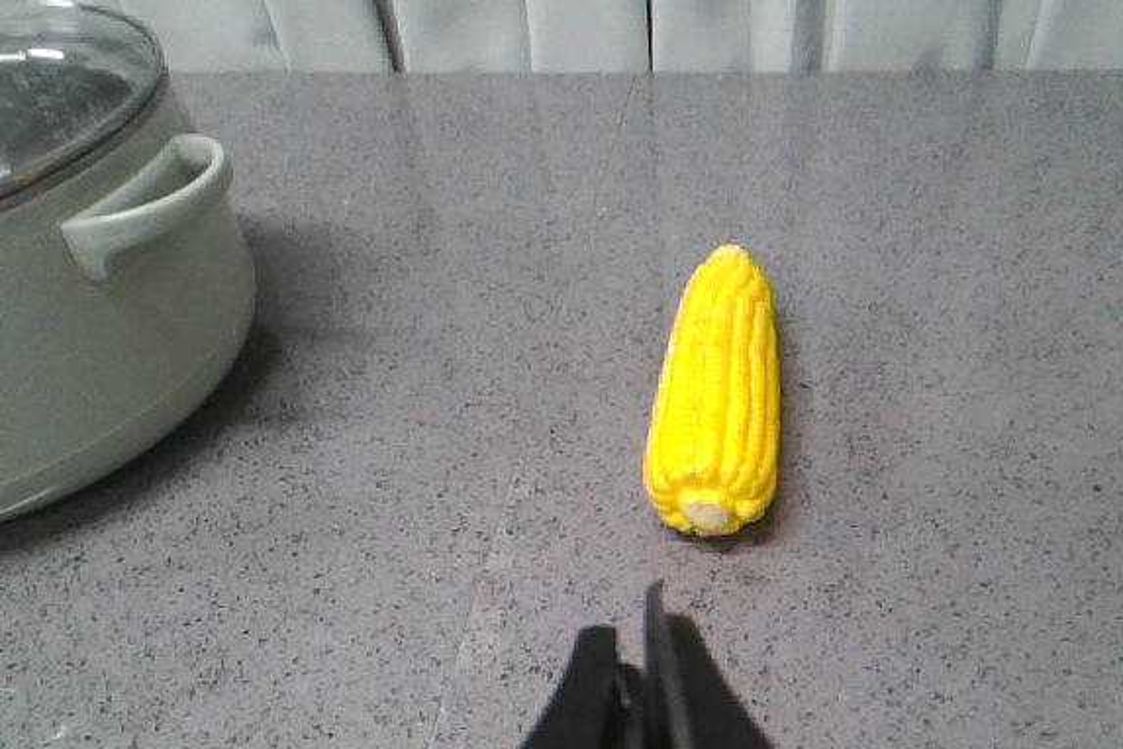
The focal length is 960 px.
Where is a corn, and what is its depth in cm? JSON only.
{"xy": [712, 449], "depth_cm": 35.2}
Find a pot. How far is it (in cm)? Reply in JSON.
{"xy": [128, 287], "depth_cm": 37.2}
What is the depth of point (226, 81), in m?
0.745
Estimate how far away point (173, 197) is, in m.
0.350
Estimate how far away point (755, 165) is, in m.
0.603
